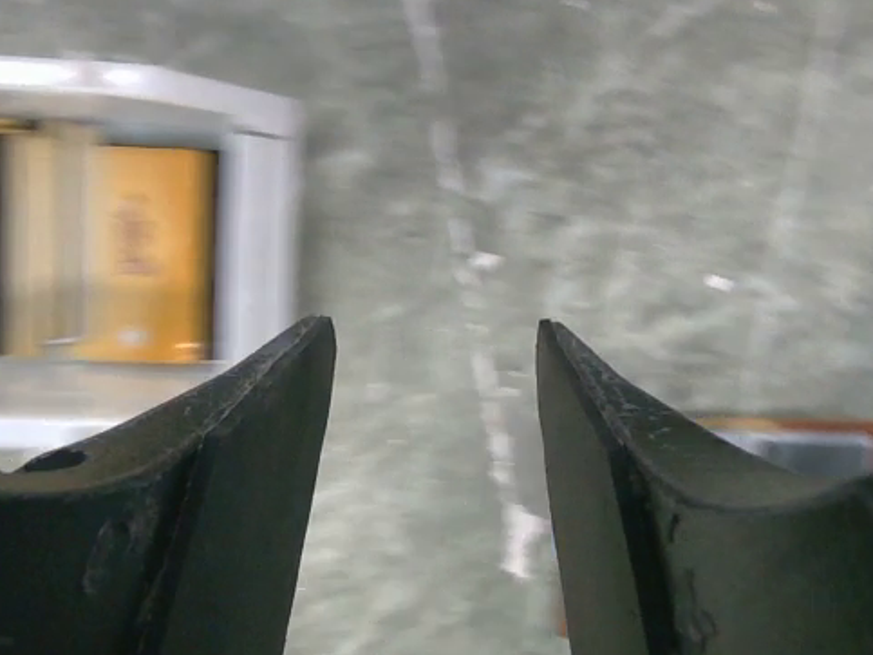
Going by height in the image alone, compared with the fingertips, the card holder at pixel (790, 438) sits lower.
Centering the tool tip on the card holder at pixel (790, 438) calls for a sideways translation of 0.155 m to the right.
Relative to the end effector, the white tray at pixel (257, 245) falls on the left.
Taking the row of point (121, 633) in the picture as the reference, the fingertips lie above it.
